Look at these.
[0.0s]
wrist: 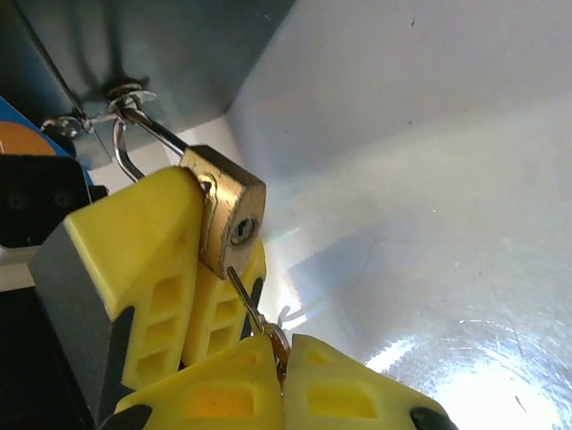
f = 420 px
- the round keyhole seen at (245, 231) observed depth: 0.114 metres
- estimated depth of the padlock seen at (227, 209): 0.107 metres
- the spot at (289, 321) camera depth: 0.360 metres
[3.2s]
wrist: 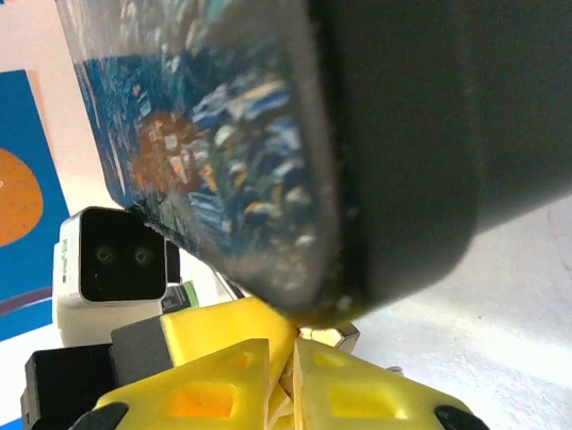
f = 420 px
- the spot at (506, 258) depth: 0.120 metres
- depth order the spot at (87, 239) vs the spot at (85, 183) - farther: the spot at (85, 183)
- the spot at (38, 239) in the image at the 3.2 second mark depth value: 0.674 metres
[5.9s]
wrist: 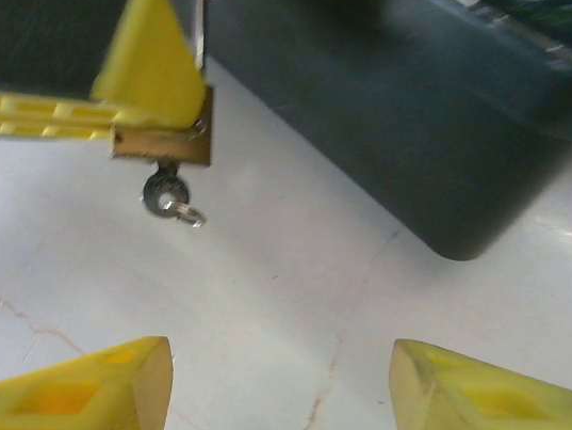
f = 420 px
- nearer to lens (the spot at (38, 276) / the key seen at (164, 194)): the key seen at (164, 194)
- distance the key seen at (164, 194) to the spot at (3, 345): 0.121 metres
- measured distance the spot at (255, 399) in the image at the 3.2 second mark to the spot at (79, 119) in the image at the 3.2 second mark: 0.760 metres
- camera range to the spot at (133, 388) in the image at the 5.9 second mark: 0.072 metres
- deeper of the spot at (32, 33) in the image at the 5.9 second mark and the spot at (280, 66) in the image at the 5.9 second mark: the spot at (280, 66) in the image at the 5.9 second mark
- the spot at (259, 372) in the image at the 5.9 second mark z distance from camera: 0.160 metres
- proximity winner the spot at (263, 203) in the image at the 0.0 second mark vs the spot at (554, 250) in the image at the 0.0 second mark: the spot at (554, 250) in the image at the 0.0 second mark
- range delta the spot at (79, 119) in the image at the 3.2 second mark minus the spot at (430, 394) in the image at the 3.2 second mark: 0.641 metres
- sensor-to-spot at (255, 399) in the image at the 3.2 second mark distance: 0.066 metres
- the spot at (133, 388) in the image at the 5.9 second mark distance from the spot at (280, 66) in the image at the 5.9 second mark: 0.126 metres
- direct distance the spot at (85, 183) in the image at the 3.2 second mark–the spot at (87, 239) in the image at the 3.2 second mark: 0.603 metres
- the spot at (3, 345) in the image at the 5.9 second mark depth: 0.180 metres
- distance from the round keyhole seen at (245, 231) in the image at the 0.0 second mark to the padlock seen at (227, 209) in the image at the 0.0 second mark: 0.010 metres
